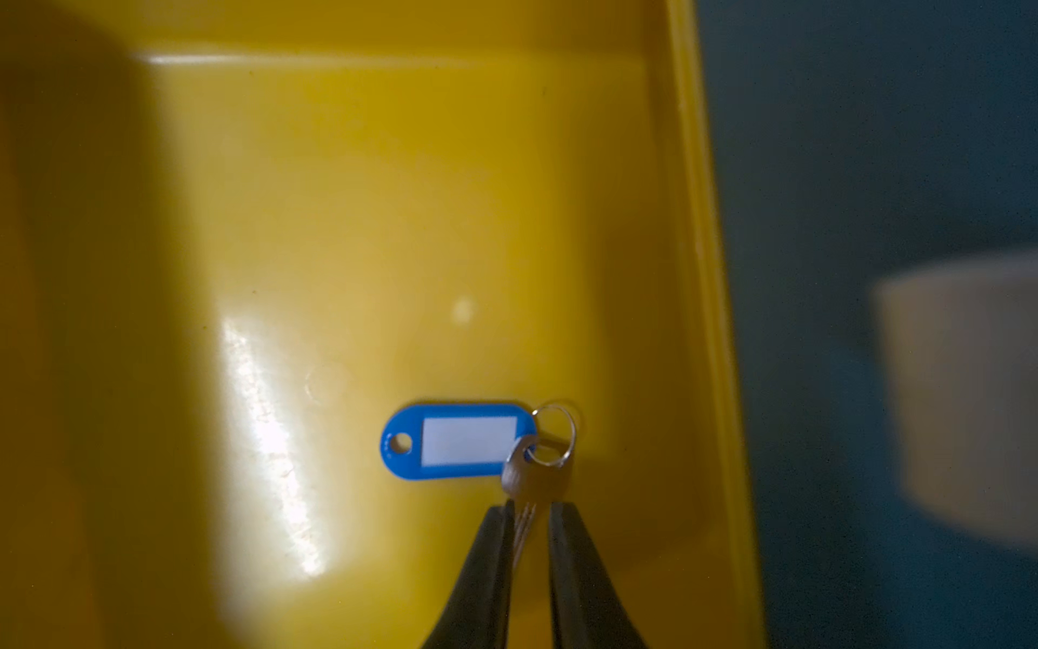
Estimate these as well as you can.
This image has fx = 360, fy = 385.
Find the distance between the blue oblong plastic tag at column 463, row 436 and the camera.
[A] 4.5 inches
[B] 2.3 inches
A
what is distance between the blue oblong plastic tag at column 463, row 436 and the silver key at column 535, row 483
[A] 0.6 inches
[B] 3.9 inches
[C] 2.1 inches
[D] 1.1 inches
D
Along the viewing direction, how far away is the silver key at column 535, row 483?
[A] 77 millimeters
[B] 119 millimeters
B
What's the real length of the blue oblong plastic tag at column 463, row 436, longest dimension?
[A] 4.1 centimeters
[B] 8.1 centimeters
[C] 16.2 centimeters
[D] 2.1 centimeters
A
